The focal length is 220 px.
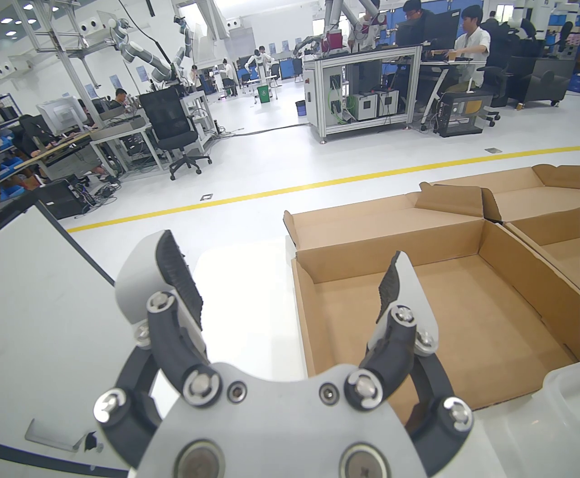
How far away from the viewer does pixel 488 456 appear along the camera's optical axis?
17.4 cm

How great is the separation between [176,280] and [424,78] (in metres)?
3.81

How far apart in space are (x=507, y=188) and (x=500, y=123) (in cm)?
336.0

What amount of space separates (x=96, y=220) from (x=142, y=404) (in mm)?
3269

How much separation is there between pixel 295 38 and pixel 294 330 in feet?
22.31

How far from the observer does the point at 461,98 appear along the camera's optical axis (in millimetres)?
2319

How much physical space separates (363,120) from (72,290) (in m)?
3.38

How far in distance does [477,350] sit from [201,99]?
4951 millimetres

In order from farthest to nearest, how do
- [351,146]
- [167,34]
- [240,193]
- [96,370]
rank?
1. [167,34]
2. [351,146]
3. [240,193]
4. [96,370]

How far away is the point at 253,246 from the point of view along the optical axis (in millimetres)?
487

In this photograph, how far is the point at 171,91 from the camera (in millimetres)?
2671

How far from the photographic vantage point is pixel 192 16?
11.624ft

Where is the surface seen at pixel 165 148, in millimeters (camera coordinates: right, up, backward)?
(-1534, 1238, -2795)

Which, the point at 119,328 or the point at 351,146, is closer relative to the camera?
the point at 119,328

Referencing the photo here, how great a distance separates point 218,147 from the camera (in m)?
3.62

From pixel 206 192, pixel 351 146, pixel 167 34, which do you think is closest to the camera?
pixel 206 192

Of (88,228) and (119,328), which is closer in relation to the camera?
(119,328)

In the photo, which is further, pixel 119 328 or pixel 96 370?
pixel 119 328

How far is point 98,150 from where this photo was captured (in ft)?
10.26

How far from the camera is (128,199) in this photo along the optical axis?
8.984 feet

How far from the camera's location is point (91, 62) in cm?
351.8

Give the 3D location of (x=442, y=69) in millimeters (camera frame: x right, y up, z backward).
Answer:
(1924, 2073, -2396)

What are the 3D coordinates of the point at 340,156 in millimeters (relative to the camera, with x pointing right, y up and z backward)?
(688, 1006, -2511)
